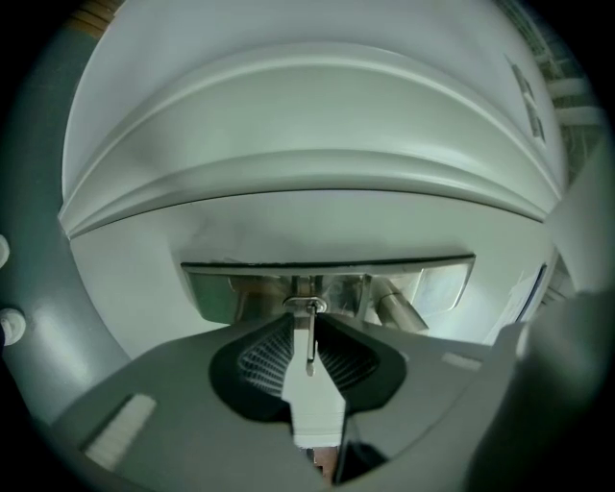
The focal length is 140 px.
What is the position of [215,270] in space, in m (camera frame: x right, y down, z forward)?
(-0.078, 0.022, 0.113)

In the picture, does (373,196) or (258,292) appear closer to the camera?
(373,196)

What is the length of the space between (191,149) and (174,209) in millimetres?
56

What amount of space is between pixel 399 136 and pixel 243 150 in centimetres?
11.3

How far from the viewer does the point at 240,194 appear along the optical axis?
4.04 inches

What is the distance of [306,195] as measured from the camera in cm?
10.0

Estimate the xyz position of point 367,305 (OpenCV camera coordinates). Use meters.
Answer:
(0.056, 0.055, 0.123)

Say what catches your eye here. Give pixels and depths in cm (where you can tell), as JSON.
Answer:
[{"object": "lock cylinder", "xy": [306, 306], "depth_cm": 12.4}, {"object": "key", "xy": [310, 345]}]

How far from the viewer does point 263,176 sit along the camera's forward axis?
98 millimetres

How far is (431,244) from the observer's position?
10.8 centimetres

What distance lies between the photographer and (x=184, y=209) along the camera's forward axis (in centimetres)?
10.4

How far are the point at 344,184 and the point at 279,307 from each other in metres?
0.117

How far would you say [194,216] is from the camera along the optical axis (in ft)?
0.347

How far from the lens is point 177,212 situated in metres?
0.104

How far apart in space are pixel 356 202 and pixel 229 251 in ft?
0.359

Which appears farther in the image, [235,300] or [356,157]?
[235,300]

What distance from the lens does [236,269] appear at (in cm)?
11.4
